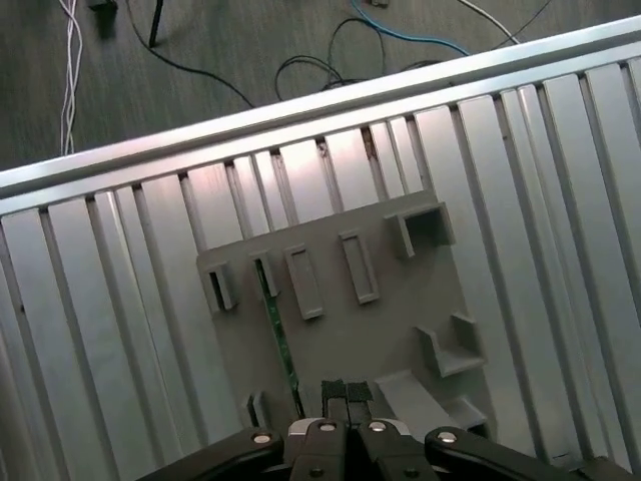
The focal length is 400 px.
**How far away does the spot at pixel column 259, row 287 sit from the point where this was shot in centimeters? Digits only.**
30.2

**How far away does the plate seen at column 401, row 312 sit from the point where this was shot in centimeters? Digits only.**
33.0

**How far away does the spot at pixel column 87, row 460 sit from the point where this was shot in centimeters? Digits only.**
32.9

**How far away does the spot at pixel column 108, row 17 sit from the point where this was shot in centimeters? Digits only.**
113.8

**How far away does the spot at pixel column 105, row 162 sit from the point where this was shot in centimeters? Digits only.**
32.9

